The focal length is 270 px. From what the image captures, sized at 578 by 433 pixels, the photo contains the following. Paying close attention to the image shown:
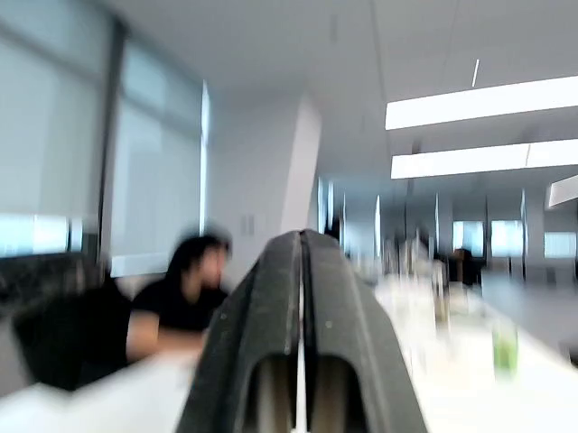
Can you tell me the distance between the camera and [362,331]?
60 millimetres

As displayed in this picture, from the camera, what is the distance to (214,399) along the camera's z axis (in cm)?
5.1

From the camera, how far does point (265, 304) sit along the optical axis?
63 millimetres

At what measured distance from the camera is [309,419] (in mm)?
60

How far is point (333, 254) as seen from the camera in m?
0.075

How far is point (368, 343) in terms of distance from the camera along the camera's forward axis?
0.059 meters

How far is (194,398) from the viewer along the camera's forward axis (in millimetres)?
52

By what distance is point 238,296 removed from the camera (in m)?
0.068
